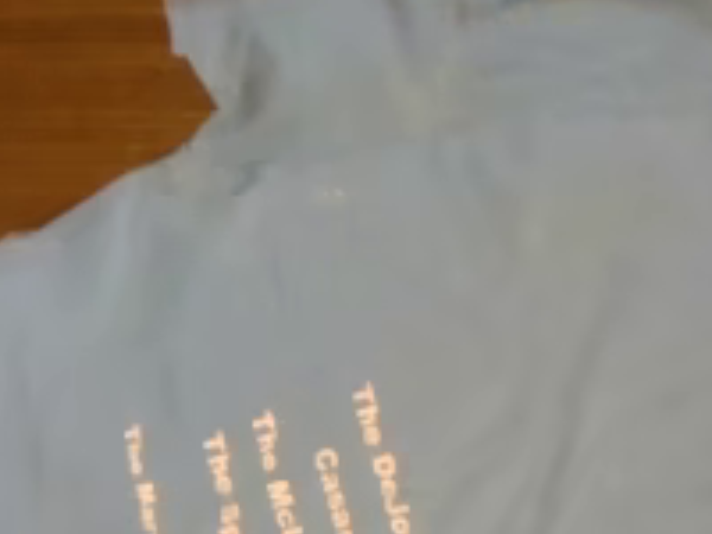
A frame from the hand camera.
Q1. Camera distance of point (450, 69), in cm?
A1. Approximately 43.1 centimeters

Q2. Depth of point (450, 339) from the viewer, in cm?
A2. Approximately 41.2 centimeters

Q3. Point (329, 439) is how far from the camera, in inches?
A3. Approximately 16.6 inches

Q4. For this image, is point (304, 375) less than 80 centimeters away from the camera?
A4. Yes

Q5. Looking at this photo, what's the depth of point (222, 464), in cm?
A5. Approximately 43.6 centimeters

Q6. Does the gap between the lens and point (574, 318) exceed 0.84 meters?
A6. No

